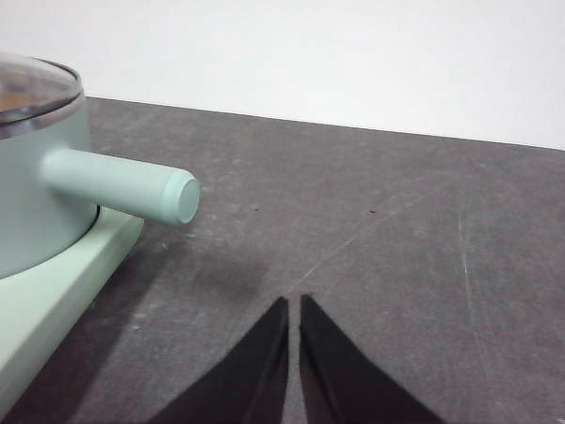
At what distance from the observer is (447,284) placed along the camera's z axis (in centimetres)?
36.0

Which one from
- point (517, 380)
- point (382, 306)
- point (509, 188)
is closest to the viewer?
point (517, 380)

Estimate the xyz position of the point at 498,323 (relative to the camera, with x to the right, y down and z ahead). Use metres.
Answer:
(0.165, 0.086, 0.322)

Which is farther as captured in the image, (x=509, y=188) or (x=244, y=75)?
(x=244, y=75)

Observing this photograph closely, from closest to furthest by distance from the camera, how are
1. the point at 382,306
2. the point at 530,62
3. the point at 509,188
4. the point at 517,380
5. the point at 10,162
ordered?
the point at 10,162
the point at 517,380
the point at 382,306
the point at 509,188
the point at 530,62

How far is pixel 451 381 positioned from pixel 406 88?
0.524 m

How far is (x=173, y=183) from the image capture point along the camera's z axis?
22.0cm

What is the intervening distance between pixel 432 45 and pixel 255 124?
0.301 m

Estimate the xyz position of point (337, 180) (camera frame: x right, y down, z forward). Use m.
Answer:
(0.069, -0.040, 0.526)

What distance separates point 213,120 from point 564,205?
51.1 centimetres

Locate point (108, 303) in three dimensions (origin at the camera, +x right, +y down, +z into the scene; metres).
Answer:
(-0.126, 0.066, 0.309)

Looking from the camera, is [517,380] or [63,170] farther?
[517,380]

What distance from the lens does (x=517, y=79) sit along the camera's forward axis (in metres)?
0.658

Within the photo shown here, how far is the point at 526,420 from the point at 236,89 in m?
0.611

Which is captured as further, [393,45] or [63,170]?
[393,45]

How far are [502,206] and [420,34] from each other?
1.004 feet

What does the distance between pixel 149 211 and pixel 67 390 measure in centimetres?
11.8

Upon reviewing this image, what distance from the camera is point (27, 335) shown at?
0.687ft

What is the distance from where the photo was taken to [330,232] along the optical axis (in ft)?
1.370

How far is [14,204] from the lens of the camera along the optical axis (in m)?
0.231

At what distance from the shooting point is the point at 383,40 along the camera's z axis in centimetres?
65.2

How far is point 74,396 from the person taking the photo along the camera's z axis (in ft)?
0.800

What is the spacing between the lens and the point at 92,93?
29.16 inches
